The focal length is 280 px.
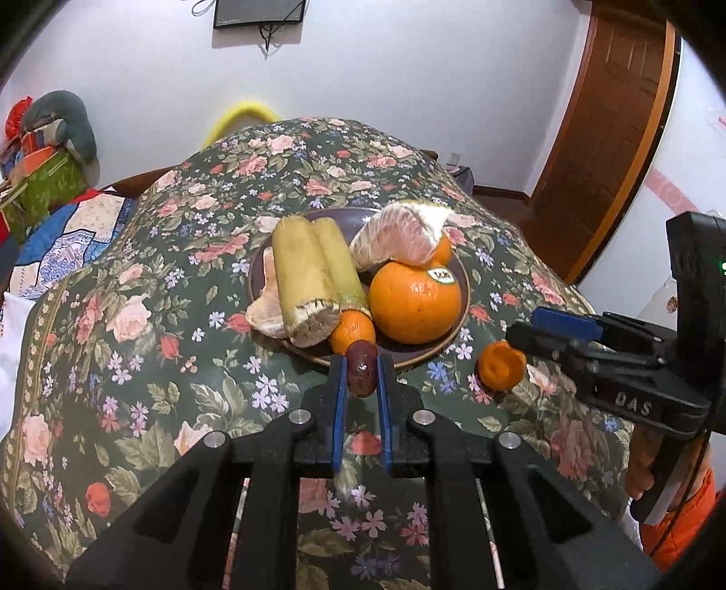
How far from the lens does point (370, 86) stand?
3.759 feet

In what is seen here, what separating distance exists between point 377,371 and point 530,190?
249.8cm

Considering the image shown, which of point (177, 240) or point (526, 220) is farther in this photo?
point (526, 220)

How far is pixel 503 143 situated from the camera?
1.61 meters

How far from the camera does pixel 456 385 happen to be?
18.6 cm

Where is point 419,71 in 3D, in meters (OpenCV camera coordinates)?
(0.296, -1.180, 1.123)

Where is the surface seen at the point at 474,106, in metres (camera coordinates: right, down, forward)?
(0.686, -1.151, 1.350)

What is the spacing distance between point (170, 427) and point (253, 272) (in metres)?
0.14

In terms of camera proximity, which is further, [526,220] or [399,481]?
[526,220]

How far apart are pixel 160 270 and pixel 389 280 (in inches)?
8.67

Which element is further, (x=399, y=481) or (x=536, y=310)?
(x=536, y=310)

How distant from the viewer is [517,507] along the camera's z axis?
0.04 m

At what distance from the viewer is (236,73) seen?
887 millimetres

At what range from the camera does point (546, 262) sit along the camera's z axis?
1501mm

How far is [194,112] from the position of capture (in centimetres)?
94.5

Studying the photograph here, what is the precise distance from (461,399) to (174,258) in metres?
0.29

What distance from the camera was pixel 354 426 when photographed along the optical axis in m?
0.16

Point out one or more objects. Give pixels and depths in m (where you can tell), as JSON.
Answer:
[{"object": "peeled pomelo segment", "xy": [399, 241], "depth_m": 0.193}, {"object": "large orange", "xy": [415, 302], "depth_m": 0.173}, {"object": "table", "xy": [136, 341], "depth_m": 0.159}, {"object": "loose mandarin", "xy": [502, 366], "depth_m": 0.172}, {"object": "dark round plate", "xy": [458, 272]}, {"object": "small mandarin", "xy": [352, 331], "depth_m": 0.170}]
